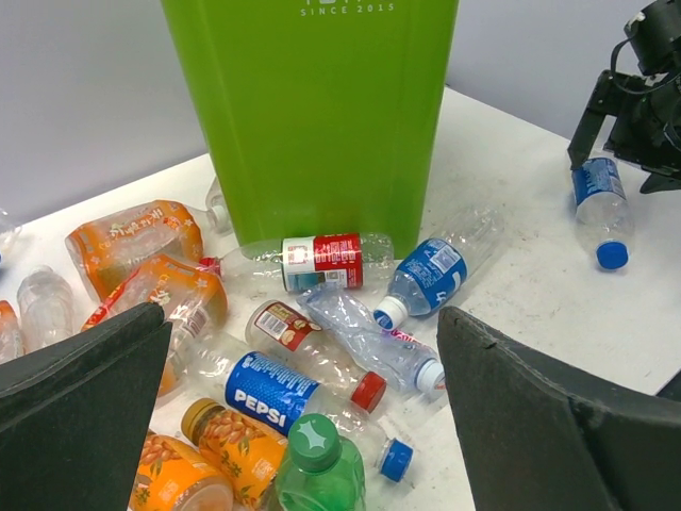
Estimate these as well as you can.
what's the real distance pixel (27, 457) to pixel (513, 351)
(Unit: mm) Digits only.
97

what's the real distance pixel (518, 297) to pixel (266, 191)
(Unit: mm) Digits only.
314

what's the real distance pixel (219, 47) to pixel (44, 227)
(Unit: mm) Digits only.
454

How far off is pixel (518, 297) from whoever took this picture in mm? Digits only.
542

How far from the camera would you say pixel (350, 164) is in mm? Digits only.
489

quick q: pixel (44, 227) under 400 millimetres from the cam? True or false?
False

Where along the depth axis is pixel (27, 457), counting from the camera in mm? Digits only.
75

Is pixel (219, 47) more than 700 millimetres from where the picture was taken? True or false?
False

